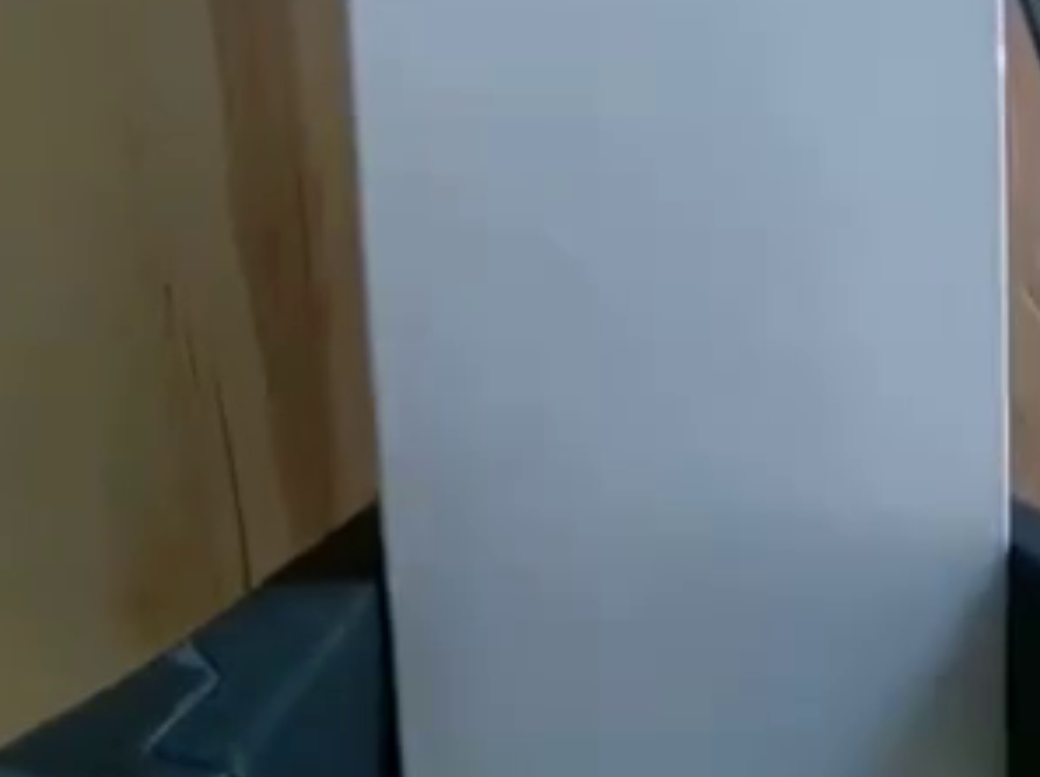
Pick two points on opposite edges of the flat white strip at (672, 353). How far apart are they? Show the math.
Real size ≈ 4.6 cm
Edges: (373, 357), (1003, 349)
Size in the image = sqrt((1003 - 373)^2 + (357 - 349)^2) = 630 px
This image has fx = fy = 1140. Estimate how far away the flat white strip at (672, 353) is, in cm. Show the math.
Distance from the camera = focal length * real size / size in the image = 1140 * 4.6 / 630 = 8.3 cm
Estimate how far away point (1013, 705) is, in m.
0.090
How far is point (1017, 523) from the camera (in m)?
0.096
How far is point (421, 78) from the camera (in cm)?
7.9
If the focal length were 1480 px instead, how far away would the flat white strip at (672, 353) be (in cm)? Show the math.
Distance from the camera = focal length * real size / size in the image = 1480 * 4.6 / 630 = 10.8 cm
